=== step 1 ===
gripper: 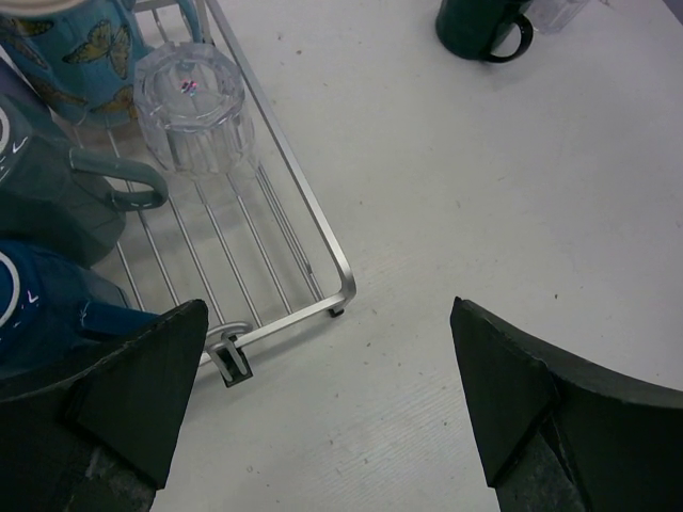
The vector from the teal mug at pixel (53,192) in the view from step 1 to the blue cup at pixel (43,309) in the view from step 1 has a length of 73 mm.
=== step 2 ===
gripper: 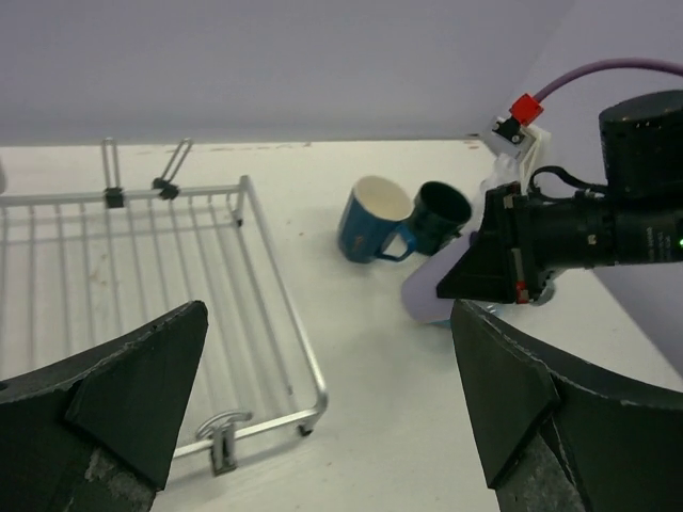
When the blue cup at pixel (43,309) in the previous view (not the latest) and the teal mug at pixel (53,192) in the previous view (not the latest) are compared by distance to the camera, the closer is the blue cup.
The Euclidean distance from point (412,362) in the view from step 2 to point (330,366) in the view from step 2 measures 110 mm.
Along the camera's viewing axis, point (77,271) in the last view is 469 mm out.
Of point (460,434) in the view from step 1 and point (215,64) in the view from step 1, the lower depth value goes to point (215,64) in the view from step 1.
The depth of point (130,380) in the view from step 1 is 106 mm.
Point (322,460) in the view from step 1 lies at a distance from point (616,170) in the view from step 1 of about 442 mm.
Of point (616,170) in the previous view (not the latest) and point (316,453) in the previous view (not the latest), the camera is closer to point (316,453) in the previous view (not the latest).
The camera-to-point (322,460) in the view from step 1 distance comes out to 329 mm.
